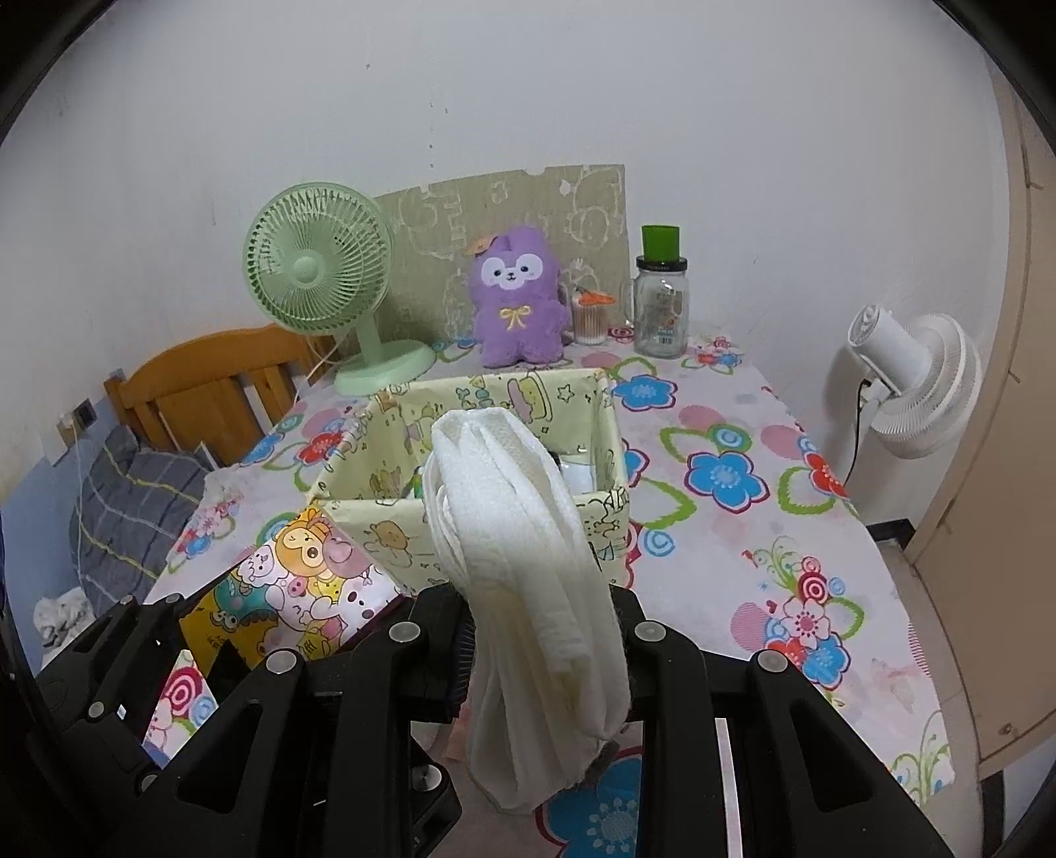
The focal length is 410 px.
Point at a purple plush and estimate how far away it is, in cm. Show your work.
Position in the image: (519, 323)
Endpoints: (472, 301), (558, 292)
Size in pixels = sqrt((558 - 472)^2 + (301 - 292)^2) = 86 px
Real size: about 12.5 cm
Depth = focal length * real size / size in pixels = 410 * 12.5 / 86 = 59.6 cm
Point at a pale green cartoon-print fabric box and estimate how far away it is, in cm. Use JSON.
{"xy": [566, 406], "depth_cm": 33.4}
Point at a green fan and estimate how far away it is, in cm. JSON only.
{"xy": [317, 257], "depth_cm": 40.8}
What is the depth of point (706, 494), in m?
0.325
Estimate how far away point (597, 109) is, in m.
0.450
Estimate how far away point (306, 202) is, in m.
0.375
